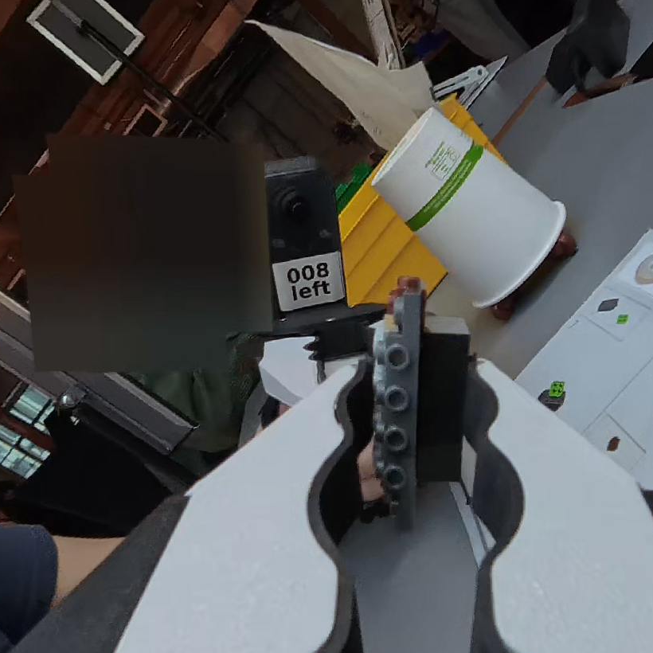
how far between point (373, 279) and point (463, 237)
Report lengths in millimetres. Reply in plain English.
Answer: The straight-line distance between point (373, 279) and point (463, 237) is 221 mm.
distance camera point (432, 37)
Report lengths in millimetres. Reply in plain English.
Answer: The range from the camera to point (432, 37) is 4511 mm.
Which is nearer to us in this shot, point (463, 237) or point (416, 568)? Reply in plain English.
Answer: Of point (463, 237) and point (416, 568), the one in front from the camera's view is point (416, 568).
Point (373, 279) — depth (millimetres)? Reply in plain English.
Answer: From the lens, point (373, 279) is about 636 mm away.
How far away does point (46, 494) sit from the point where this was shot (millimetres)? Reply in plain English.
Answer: The range from the camera to point (46, 494) is 1481 mm.
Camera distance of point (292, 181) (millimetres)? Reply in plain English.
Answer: In this image, the depth of point (292, 181) is roughly 355 mm.
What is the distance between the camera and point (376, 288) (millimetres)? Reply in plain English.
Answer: Relative to the camera, point (376, 288) sits at a depth of 639 mm.
